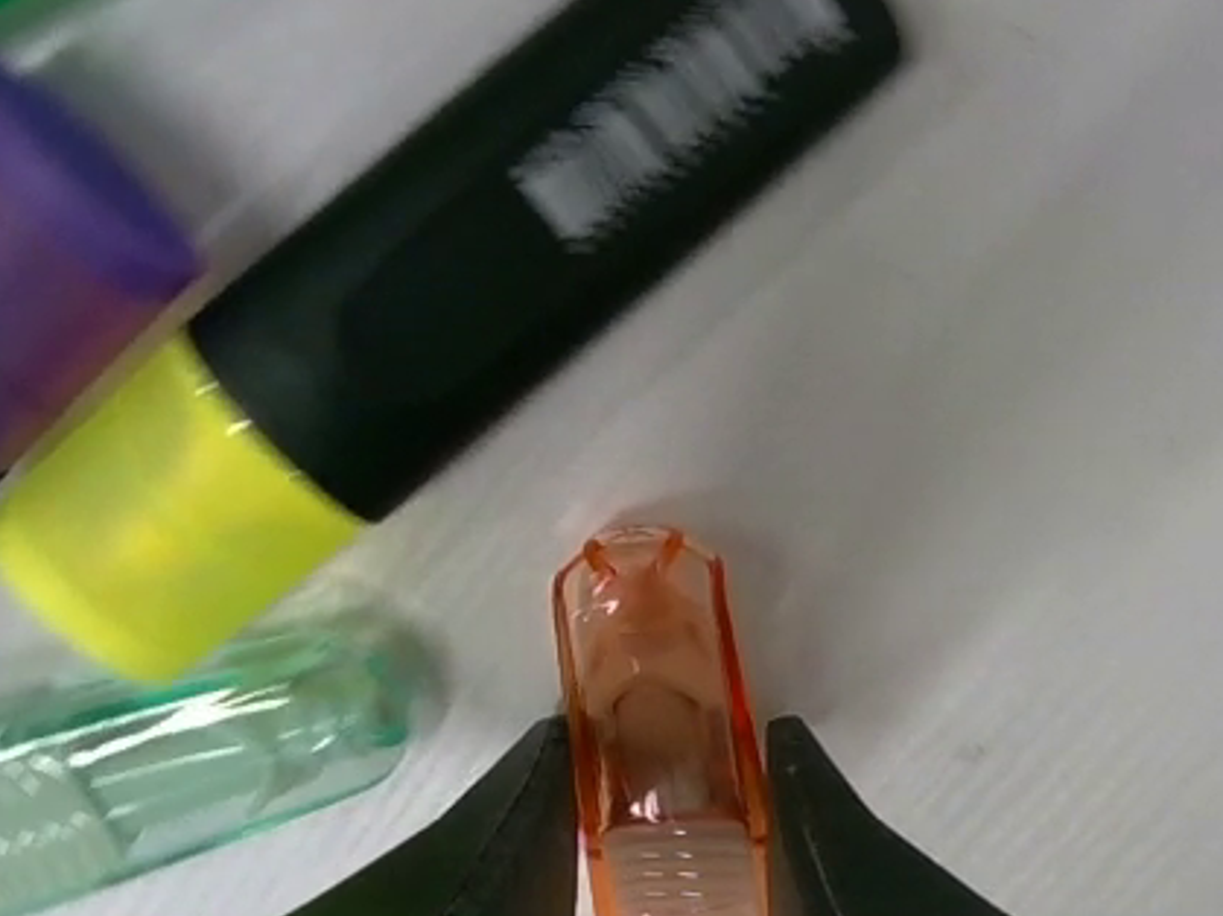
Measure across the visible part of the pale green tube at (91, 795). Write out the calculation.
Physical size ≈ 2.4 cm
Edge pixels: (59, 685), (116, 879)
Size in pixels = √((116 − 59)² + (879 − 685)²) = 202 px
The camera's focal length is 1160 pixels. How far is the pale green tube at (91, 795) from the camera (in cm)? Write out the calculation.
Depth = focal length × physical size / size in pixels = 1160 × 2.4 / 202 = 13.8 cm
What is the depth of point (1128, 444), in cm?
14.1
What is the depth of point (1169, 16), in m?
0.119
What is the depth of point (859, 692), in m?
0.153
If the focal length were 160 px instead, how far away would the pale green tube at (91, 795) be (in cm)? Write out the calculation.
Depth = focal length × physical size / size in pixels = 160 × 2.4 / 202 = 1.9 cm
